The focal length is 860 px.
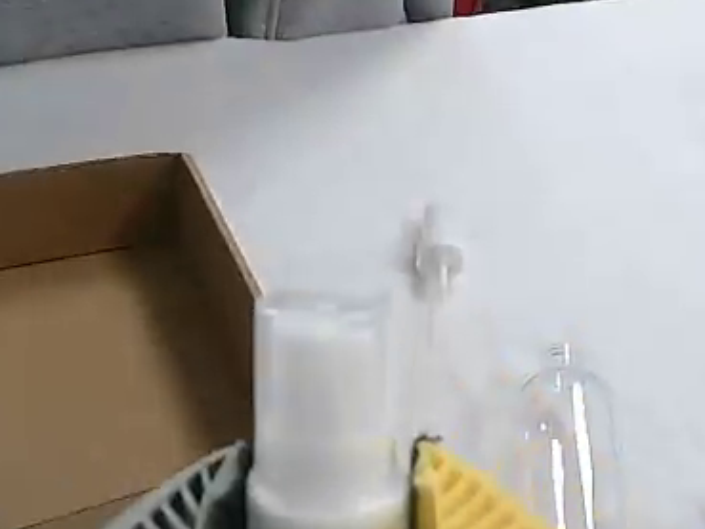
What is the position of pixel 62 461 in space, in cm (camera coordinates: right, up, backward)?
(-10.7, -7.2, -31.5)

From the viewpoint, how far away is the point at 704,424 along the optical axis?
0.349 m

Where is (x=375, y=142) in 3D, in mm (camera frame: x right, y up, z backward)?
(12, 62, -435)

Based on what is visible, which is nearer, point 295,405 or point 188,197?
point 295,405

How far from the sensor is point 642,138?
0.464m

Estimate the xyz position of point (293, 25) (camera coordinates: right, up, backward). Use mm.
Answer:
(-37, 149, -544)

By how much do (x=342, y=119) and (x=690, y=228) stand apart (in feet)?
0.592

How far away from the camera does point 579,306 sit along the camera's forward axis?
378 millimetres

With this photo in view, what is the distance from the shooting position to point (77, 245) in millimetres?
376

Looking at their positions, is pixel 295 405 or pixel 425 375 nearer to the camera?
pixel 295 405

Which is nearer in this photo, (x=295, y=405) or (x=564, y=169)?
(x=295, y=405)

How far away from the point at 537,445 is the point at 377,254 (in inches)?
4.40

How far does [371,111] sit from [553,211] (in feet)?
0.351

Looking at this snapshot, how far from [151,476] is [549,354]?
0.547 feet

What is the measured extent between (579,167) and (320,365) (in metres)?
0.357

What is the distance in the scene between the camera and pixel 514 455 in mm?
325

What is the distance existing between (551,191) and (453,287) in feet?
0.287

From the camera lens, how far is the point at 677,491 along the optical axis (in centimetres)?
32.8

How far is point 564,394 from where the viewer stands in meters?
0.346

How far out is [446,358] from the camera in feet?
1.140

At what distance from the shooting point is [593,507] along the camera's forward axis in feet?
1.044
